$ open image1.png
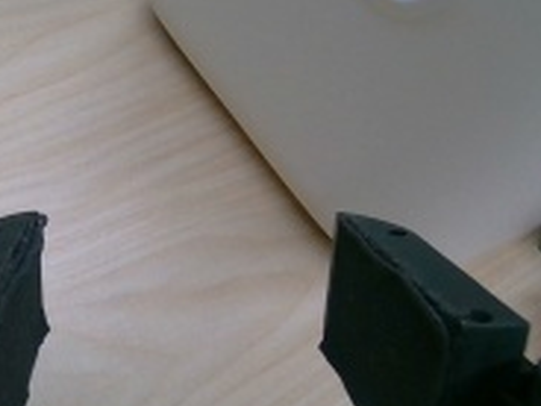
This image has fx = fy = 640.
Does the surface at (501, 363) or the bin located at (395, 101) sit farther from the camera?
The bin located at (395, 101)
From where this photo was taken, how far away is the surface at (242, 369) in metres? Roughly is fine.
0.19 m
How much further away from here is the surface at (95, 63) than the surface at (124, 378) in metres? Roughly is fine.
0.07 m
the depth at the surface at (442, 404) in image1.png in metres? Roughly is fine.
0.08 m
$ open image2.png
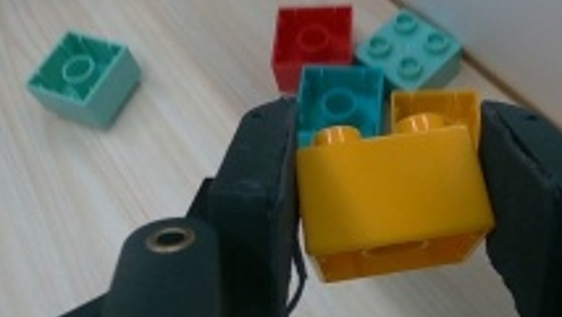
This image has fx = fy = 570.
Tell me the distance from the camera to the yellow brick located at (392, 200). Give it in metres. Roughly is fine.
0.09 m
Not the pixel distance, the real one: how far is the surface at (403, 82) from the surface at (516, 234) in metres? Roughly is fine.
0.14 m
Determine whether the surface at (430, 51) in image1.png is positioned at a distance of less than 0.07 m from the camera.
No
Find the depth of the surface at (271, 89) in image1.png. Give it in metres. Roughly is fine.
0.21 m
